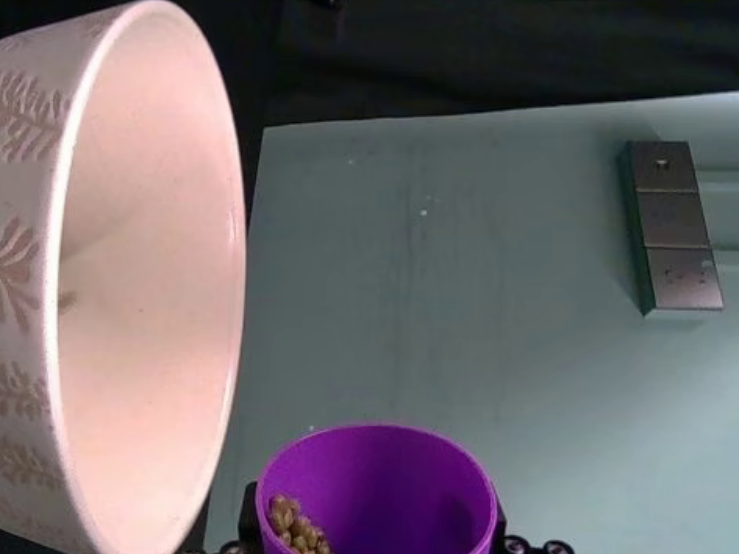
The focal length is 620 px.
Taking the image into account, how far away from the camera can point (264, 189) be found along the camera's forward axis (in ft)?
2.988

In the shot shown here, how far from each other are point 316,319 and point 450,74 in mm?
393

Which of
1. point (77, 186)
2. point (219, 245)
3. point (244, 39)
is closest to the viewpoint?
point (77, 186)

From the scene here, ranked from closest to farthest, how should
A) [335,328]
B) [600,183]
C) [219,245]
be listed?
[219,245], [335,328], [600,183]

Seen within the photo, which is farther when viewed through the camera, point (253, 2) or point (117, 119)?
point (253, 2)

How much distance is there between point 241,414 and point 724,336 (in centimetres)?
62.9

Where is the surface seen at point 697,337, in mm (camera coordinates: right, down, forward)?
(421, 79, 820)

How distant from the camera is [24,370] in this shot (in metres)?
0.089

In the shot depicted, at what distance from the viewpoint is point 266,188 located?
0.912m

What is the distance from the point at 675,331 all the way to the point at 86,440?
2.652 ft

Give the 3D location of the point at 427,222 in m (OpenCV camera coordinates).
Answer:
(0.081, -0.078, 0.885)

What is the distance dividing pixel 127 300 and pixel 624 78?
864 mm

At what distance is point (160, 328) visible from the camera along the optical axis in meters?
0.203

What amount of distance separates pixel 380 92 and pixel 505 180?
22.3cm

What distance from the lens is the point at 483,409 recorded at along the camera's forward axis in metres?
0.778

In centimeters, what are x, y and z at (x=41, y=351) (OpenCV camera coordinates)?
(-4.9, 1.1, 8.8)

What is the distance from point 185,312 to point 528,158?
80.4cm

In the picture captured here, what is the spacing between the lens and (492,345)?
81.3 centimetres

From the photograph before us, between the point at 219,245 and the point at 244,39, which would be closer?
the point at 219,245

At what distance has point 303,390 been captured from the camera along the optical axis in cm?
78.8

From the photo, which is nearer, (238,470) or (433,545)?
(433,545)

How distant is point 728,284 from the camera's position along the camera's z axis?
849 mm

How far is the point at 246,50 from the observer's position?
0.516 m
